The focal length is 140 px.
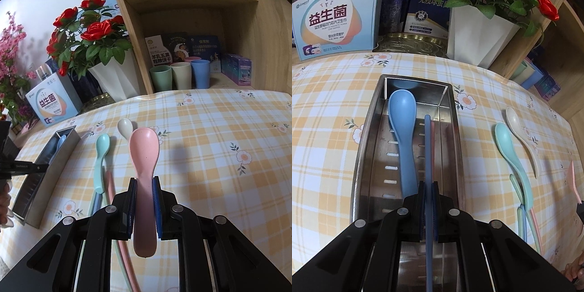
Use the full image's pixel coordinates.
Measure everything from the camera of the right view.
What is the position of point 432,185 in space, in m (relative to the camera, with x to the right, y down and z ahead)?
(-0.004, 0.034, 0.116)

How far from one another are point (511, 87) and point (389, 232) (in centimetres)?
40.7

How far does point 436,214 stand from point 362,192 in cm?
6.6

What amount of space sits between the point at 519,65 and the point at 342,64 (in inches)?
16.36

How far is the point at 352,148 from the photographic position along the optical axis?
0.142 metres

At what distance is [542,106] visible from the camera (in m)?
0.384

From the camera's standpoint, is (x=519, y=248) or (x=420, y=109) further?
(x=420, y=109)

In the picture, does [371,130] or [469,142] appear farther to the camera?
[469,142]

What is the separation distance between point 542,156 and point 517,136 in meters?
0.103

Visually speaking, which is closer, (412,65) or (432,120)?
(432,120)

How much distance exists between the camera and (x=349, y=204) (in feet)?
0.378

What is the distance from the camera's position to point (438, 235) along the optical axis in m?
0.063

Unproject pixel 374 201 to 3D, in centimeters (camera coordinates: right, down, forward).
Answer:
(-6.6, 5.8, 12.6)

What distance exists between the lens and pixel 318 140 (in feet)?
0.424

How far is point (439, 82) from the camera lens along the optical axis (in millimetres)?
175

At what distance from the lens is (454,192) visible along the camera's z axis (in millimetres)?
124

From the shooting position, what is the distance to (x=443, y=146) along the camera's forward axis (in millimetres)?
171
